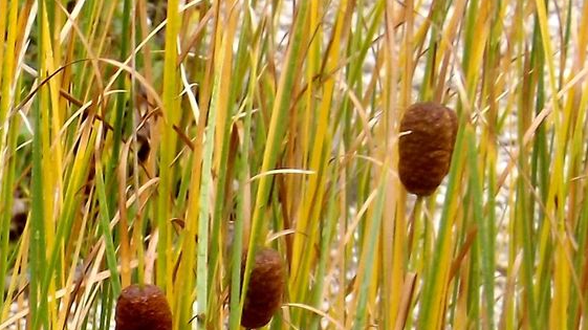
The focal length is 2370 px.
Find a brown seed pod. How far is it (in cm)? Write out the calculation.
Position in the image: (426, 147)
Edges: (417, 196), (433, 103)
Size in the image = sqrt((433 - 417)^2 + (196 - 103)^2) = 94 px
Physical size: about 3.8 cm
Depth = focal length * physical size / size in the image = 2370 * 3.8 / 94 = 95.8 cm
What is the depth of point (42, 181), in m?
1.088
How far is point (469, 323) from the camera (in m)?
1.207
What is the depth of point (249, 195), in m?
1.054
